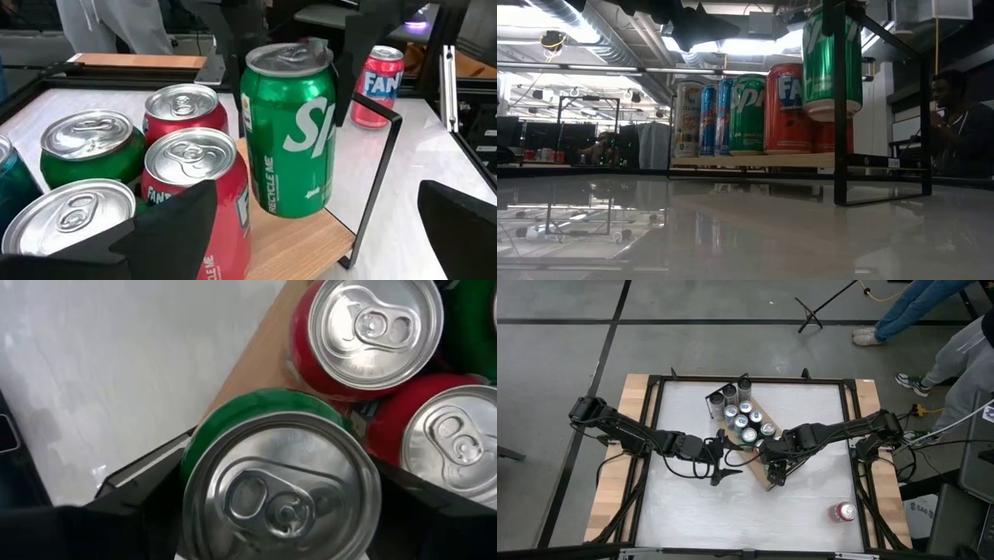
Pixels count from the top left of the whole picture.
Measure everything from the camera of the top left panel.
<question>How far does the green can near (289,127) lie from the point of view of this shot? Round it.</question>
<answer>19 cm.</answer>
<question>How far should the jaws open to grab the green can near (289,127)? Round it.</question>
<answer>6 cm.</answer>
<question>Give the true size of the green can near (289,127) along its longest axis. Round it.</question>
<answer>13 cm.</answer>
